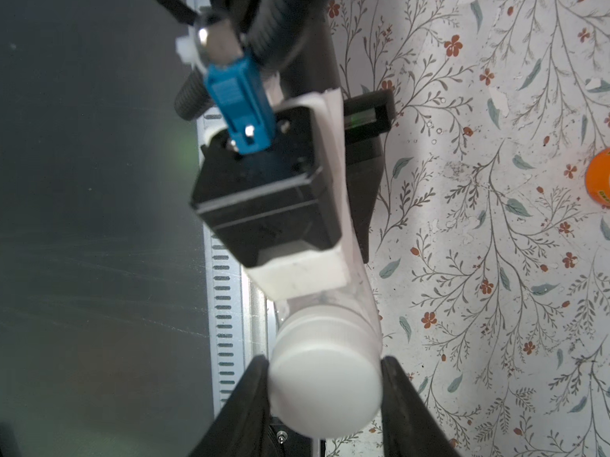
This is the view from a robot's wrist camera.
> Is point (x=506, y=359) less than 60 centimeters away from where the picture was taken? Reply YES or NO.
YES
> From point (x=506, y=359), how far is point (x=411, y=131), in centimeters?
27.3
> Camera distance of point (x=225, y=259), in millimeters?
310
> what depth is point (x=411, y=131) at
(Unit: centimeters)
27.2
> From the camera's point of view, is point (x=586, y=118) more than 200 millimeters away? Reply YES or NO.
YES
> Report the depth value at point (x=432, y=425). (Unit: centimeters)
5.9
